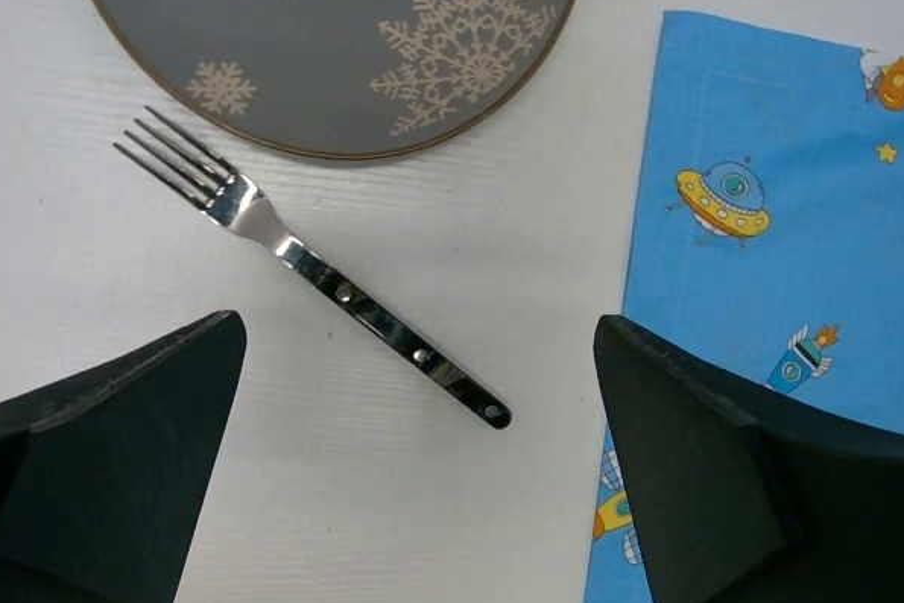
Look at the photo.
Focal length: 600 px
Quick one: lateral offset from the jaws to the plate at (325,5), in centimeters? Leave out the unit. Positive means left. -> 5
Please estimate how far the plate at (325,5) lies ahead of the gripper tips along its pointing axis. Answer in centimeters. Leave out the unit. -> 16
